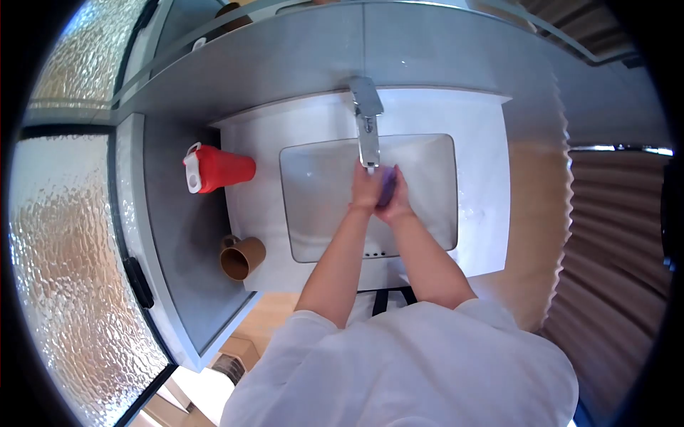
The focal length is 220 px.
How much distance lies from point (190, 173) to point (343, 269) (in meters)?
0.350

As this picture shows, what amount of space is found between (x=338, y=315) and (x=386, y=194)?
0.286 metres

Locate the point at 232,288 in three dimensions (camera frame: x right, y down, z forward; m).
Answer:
(-0.369, 0.242, 0.624)

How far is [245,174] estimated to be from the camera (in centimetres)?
49.5

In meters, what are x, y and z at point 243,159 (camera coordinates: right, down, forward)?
(-0.238, -0.129, 0.468)

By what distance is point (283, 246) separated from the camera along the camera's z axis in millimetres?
574

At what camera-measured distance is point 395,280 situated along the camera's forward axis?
54.0cm

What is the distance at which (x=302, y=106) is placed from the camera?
0.489 m

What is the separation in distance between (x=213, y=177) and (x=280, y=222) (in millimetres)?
222

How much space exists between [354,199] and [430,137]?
0.264 meters

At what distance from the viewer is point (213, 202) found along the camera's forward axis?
53.1cm

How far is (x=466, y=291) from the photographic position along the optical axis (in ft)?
1.144

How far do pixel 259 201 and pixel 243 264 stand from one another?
0.557ft

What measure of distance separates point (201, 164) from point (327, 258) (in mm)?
301

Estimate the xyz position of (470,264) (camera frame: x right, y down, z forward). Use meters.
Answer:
(0.345, 0.139, 0.524)

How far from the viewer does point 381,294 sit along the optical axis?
20.83 inches

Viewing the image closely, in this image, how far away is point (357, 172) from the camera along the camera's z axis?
0.461 m

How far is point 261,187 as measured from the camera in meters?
0.536
